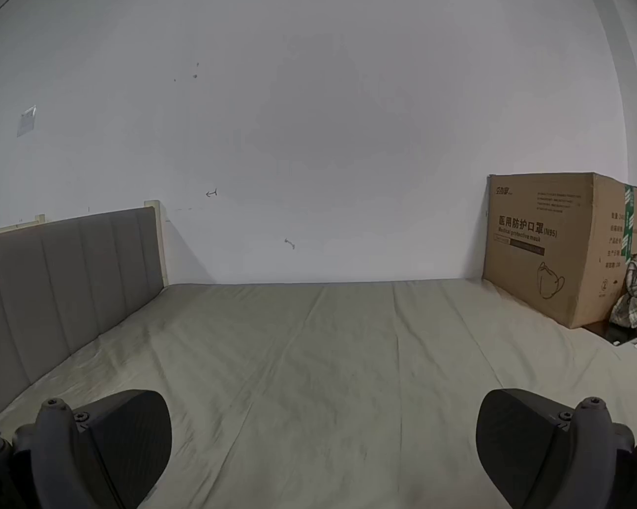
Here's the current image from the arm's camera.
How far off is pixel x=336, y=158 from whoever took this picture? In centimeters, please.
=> Somewhere near 109.8 centimeters.
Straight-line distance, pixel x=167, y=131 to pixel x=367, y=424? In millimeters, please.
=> approx 1284 millimeters
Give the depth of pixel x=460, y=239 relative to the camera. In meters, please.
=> That's 1.186 meters.
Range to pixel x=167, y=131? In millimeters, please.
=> Pixel x=167, y=131 sits about 1043 millimeters away.
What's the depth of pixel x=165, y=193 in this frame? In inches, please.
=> About 43.4 inches.
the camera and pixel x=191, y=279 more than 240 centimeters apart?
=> No.
